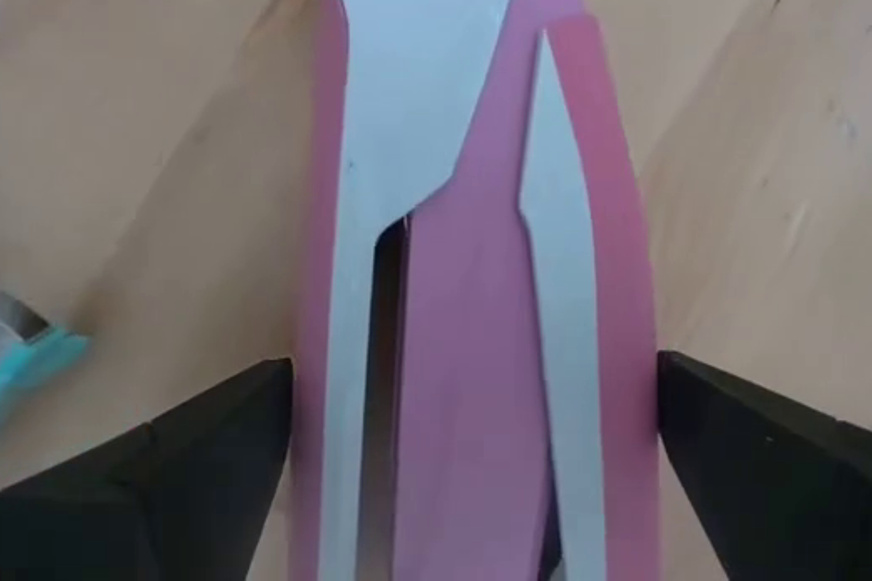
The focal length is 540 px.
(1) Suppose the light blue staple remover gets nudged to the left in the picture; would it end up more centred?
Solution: no
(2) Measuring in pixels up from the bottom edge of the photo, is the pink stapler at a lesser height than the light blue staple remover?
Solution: no
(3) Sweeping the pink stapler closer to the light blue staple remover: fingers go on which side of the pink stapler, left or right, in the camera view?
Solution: right
